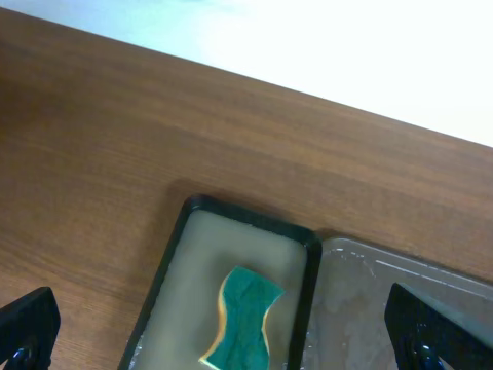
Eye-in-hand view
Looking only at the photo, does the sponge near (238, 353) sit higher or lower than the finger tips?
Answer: lower
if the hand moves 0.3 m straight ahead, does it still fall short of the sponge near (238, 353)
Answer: no
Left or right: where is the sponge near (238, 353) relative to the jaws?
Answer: right
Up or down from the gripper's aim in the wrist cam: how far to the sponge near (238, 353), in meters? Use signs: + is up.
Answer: -0.26
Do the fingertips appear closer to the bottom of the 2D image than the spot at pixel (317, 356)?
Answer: no
